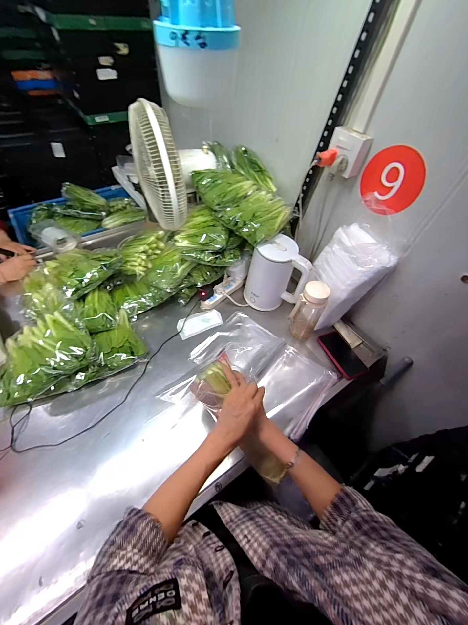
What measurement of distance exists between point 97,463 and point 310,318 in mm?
674

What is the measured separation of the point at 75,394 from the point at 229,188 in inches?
28.71

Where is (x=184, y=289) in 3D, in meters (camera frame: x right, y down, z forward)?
(-0.172, -0.081, 0.836)

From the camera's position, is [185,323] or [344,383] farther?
[185,323]

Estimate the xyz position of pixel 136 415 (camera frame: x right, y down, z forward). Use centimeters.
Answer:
(-25.3, 26.6, 62.0)

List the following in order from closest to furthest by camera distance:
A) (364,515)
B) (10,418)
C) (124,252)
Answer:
(364,515)
(10,418)
(124,252)

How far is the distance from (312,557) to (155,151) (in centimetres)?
82.8

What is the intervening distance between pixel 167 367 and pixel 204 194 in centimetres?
53.6

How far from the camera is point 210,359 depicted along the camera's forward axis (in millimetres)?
586

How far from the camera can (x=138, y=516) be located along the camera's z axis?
0.346 m

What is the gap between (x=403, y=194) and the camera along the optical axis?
52.9 centimetres

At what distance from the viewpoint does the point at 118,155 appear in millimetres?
1253

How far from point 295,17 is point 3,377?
3.655ft

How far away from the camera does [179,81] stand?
32.5 centimetres

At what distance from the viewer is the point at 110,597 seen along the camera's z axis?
0.255 metres

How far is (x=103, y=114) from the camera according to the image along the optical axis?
1.140 meters

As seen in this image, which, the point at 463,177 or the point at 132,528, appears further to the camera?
the point at 463,177

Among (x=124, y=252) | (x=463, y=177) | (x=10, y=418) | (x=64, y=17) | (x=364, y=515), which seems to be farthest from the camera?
(x=64, y=17)

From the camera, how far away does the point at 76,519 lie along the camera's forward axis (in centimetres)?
48.6

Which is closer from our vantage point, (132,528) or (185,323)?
(132,528)

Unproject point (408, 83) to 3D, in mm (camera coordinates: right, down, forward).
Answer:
(370, -486, 510)

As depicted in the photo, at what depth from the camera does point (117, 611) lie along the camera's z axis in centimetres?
22.0

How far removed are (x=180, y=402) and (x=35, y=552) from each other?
36.7cm
